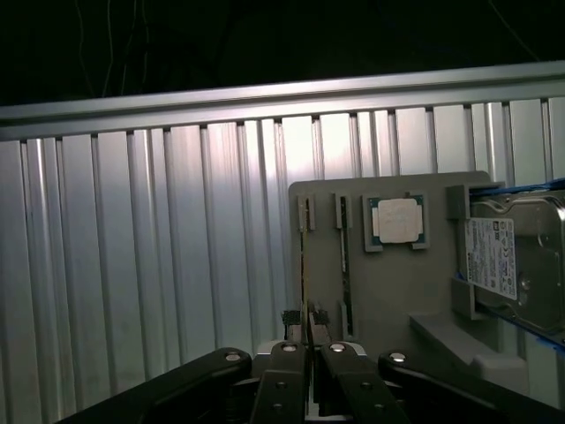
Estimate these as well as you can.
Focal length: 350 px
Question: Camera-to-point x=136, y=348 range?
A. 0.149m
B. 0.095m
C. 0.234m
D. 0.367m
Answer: D. 0.367m

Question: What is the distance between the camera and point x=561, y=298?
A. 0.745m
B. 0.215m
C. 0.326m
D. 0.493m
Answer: B. 0.215m

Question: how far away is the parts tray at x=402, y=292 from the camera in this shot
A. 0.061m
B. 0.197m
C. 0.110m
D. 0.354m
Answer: D. 0.354m

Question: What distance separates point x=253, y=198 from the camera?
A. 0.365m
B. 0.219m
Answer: A. 0.365m

